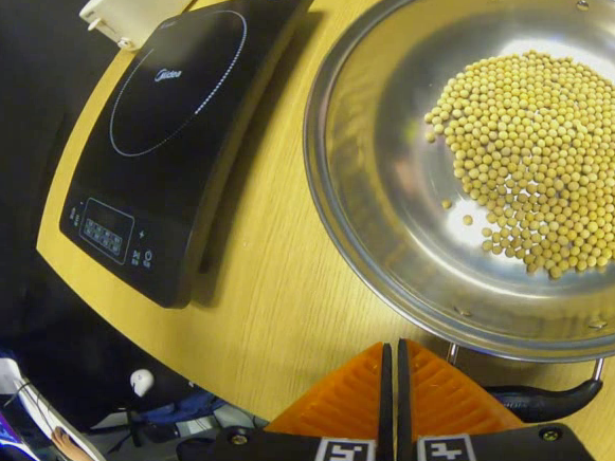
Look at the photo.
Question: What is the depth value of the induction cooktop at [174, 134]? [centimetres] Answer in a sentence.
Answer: The camera sees the induction cooktop at [174, 134] at a depth of 26 centimetres.

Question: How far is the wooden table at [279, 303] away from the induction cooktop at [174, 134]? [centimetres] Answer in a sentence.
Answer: The 3D distance between the wooden table at [279, 303] and the induction cooktop at [174, 134] comes to 18 centimetres.

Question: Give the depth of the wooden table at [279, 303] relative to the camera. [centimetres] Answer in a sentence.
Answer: The estimated depth of the wooden table at [279, 303] from the camera is 25 centimetres.

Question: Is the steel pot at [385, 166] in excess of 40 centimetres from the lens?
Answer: No

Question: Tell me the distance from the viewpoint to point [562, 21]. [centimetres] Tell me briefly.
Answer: The range from the camera to point [562, 21] is 15 centimetres.

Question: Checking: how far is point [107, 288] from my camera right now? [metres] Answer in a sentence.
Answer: From where the picture was taken, point [107, 288] is about 0.35 metres away.

